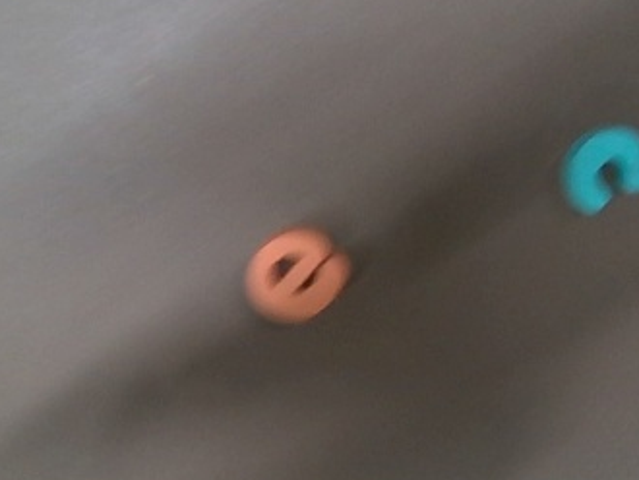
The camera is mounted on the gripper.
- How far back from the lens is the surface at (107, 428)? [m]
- 0.225 meters.
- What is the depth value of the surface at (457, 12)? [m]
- 0.207 meters.
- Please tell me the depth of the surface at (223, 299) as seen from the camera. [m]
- 0.219 meters.
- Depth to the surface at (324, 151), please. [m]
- 0.213 meters.
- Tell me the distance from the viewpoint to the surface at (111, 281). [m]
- 0.215 meters.
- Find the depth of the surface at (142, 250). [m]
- 0.214 meters.
